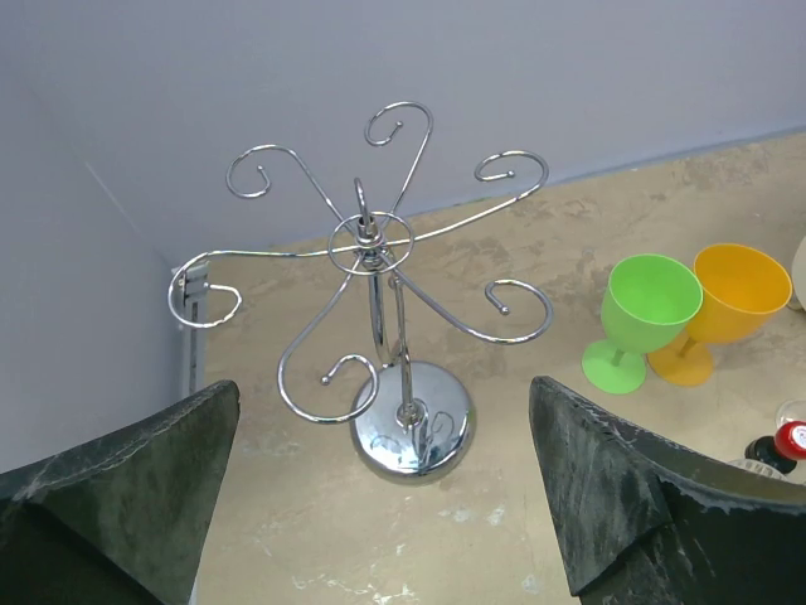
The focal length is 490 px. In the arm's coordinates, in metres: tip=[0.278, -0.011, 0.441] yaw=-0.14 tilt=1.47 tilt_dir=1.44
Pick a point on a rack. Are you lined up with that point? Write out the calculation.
Rack: pixel (409, 416)
Spot straight below the gripper: (441, 583)
Error right in the image ≈ -0.028 m
Error up in the image ≈ 0.169 m
Image right, in the arm's axes = (cos(yaw), sin(yaw)) = (cos(-0.14), sin(-0.14)) = (0.990, -0.140)
Image up, in the arm's axes = (-sin(yaw), cos(yaw)) = (0.140, 0.990)
Move = error right × image right + error up × image up = -0.028 × (0.990, -0.140) + 0.169 × (0.140, 0.990) = (-0.004, 0.171) m
Goal = tip + move = (0.278, -0.011) + (-0.004, 0.171) = (0.274, 0.160) m
Distance to move = √((-0.004)² + 0.171²) = 0.171 m
Lined up (within 0.02 m)? 0.171 ≥ 0.02, so no
